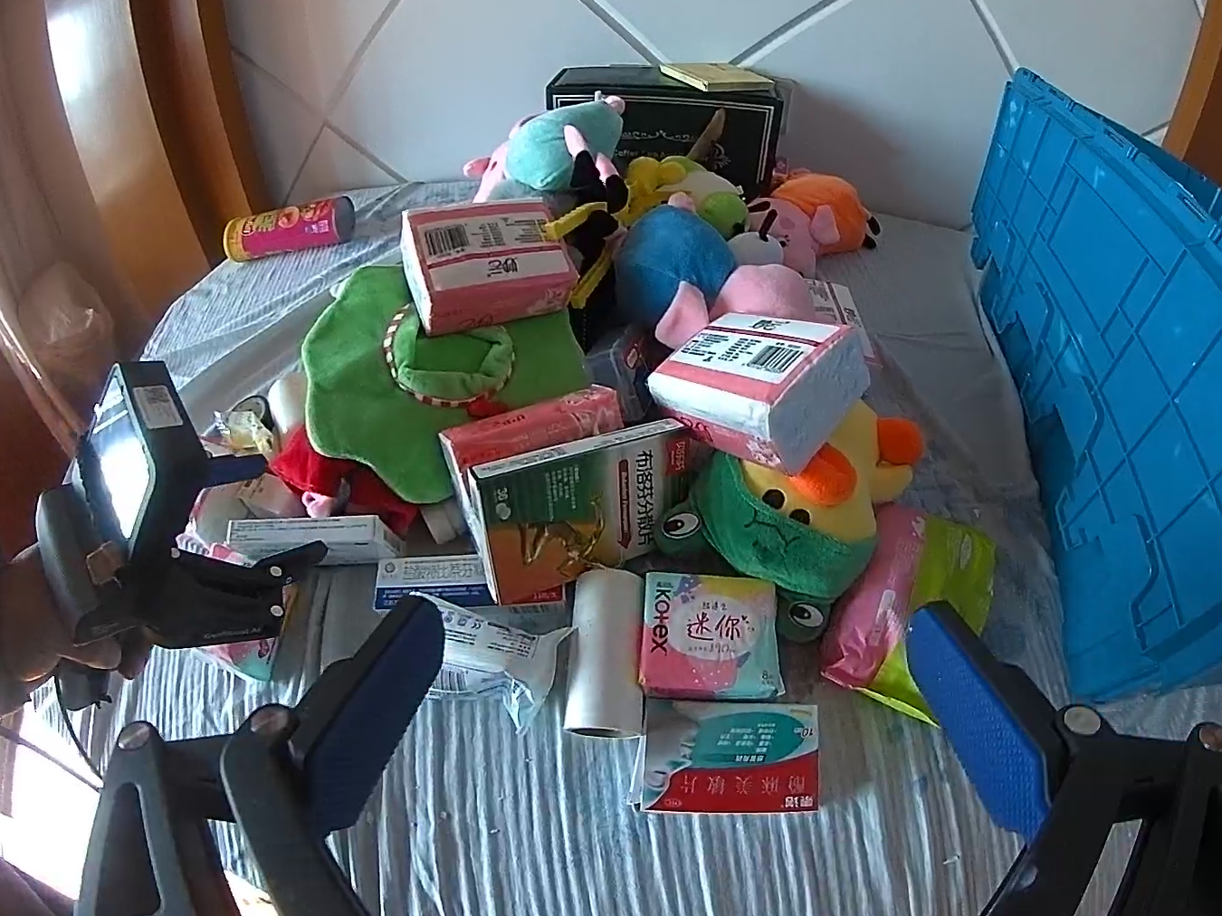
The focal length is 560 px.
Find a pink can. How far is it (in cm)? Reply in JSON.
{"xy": [320, 223], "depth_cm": 60.4}
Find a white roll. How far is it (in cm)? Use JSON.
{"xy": [603, 701], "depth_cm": 29.1}
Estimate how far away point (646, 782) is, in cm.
28.1
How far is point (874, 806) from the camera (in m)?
0.283
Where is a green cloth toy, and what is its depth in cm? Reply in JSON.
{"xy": [808, 566], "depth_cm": 32.5}
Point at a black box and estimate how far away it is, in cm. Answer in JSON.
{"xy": [668, 112], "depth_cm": 57.4}
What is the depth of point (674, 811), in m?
0.270
